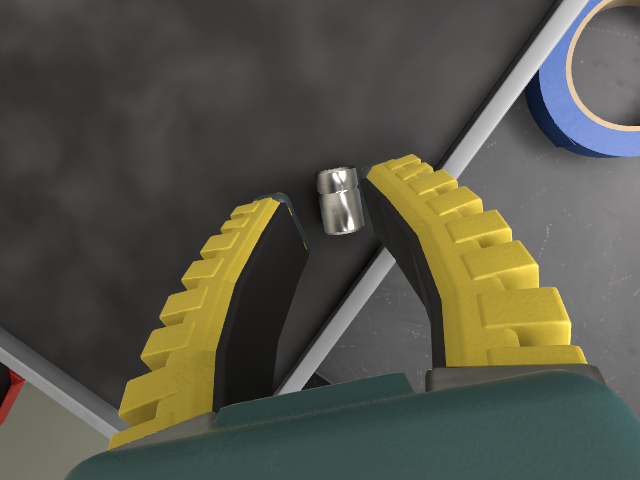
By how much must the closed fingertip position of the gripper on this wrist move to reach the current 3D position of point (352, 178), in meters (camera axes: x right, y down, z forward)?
(0.009, -0.018, 0.024)

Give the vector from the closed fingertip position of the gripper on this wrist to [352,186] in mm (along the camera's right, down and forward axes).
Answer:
(9, -15, 25)

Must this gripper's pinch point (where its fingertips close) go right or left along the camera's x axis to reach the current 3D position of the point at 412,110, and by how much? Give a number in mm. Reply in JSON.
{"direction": "right", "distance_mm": 36}

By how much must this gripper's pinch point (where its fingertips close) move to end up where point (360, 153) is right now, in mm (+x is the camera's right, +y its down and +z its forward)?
(14, -32, 37)

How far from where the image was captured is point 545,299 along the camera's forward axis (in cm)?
6.5

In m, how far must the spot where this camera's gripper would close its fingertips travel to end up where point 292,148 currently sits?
0.06

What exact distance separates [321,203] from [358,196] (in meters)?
0.02

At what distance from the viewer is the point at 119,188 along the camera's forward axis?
19.8 centimetres

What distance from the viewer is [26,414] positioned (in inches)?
35.60

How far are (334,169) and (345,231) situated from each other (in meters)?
0.03

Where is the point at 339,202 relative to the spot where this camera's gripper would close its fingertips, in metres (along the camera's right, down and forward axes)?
(0.003, -0.008, 0.023)

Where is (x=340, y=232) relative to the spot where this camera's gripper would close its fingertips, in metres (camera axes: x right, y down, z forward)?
(0.004, 0.005, 0.026)

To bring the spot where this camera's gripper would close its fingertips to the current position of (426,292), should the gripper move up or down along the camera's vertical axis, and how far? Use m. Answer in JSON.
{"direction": "down", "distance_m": 0.019}

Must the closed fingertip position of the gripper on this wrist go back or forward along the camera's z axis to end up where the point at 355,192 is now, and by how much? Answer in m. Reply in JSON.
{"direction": "forward", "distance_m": 0.026}

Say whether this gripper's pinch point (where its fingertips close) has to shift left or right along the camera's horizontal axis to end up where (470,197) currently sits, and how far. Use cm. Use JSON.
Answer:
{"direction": "right", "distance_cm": 3.3}

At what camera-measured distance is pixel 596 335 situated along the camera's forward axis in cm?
27.9

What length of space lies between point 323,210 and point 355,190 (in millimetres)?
16

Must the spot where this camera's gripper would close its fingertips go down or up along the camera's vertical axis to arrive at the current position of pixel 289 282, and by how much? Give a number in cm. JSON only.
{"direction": "down", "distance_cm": 2.2}

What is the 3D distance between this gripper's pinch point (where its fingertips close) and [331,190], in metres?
0.03

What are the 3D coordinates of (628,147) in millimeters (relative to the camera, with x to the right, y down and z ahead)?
(188, -56, 233)
